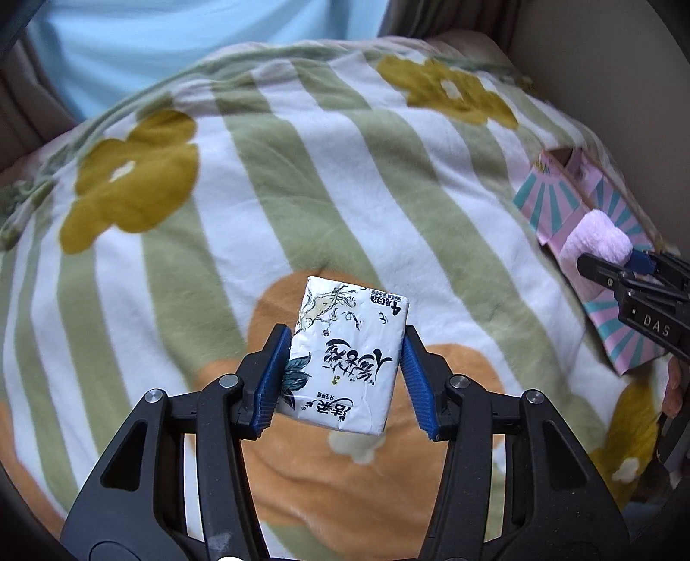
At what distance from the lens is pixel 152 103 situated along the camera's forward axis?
297 mm

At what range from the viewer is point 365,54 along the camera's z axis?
1.342 feet

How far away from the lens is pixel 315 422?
9.0cm

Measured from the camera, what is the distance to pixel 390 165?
0.300 m

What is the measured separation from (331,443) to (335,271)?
0.504ft

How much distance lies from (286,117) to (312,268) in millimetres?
214

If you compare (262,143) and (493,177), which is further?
(493,177)

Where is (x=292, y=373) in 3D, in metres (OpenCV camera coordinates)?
(-0.021, 0.043, 0.096)

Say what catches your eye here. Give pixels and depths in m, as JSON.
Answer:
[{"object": "fleece blanket", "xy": [268, 181], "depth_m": 0.267}, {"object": "tissue pack", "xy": [345, 354], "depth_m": 0.101}]

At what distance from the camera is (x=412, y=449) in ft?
0.594

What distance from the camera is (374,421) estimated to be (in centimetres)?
9.2

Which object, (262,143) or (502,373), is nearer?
(502,373)

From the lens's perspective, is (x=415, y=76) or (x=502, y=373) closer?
(x=502, y=373)

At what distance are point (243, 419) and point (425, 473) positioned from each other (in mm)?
196

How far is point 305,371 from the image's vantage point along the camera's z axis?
0.318 ft

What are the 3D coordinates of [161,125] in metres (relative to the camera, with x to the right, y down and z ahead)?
(-0.292, -0.221, 0.305)

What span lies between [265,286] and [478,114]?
0.442 m

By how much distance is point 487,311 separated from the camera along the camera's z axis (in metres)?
0.247
